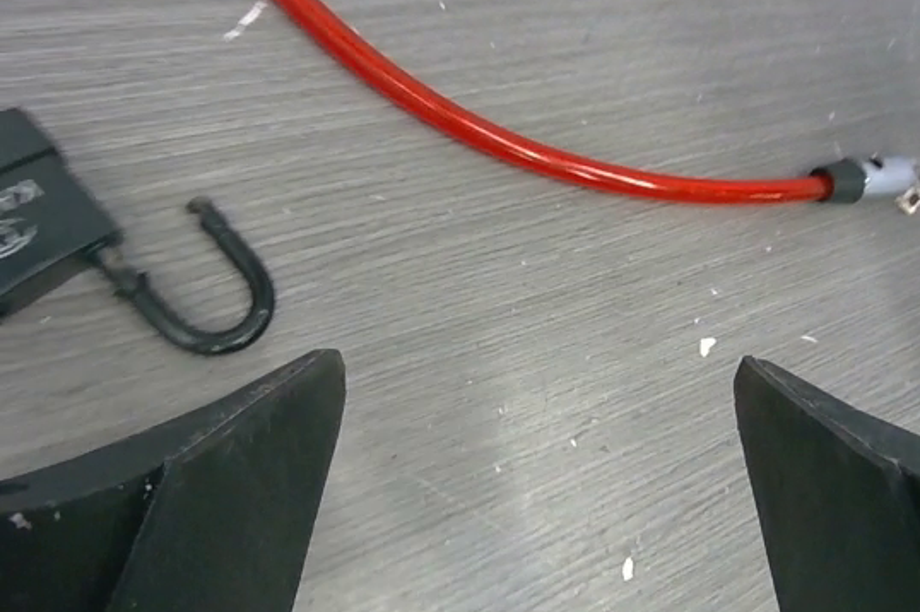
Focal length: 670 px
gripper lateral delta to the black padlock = 146 millimetres left.
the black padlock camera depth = 201 millimetres.
